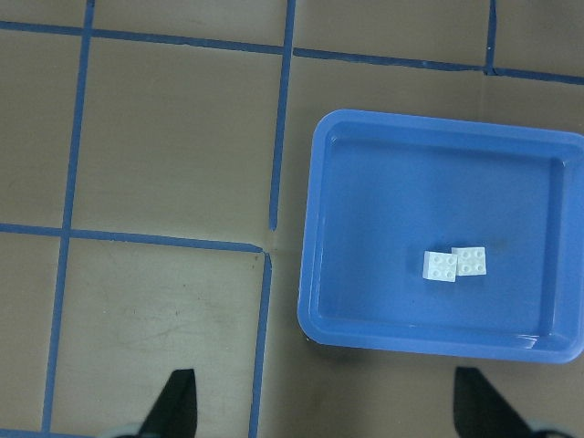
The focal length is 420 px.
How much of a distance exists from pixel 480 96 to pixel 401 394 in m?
0.373

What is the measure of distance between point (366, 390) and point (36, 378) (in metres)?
0.391

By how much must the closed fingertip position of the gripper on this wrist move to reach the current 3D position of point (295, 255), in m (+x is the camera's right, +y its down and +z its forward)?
(-0.013, -0.013, 0.345)

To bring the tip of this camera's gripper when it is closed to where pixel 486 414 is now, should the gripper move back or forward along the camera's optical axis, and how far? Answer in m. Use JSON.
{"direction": "back", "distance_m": 0.039}

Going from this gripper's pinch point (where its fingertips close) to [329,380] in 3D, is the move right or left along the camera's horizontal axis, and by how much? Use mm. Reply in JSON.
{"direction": "right", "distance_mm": 28}

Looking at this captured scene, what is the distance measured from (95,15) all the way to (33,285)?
0.331 m

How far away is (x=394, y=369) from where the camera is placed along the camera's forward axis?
0.503 metres

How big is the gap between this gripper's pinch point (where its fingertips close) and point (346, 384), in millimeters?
372

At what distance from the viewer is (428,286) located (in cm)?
50.7

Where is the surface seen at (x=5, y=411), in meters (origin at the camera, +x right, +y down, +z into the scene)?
(-0.343, 0.228, 0.494)

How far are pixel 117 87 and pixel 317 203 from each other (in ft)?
0.914

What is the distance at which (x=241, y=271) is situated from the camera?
0.504 m

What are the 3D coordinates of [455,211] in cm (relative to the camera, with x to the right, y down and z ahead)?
(19.3, -0.9, 51.0)

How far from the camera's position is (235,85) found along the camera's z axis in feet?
1.672

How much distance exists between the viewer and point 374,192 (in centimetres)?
50.9

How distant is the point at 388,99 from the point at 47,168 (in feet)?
1.367

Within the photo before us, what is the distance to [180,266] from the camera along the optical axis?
502 mm

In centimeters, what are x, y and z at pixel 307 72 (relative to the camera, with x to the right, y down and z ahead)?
(1.3, -17.7, 51.2)

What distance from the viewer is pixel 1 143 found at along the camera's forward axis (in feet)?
1.647

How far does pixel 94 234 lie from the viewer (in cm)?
50.2

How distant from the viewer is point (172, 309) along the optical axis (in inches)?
19.72

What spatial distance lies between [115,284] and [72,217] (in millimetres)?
94
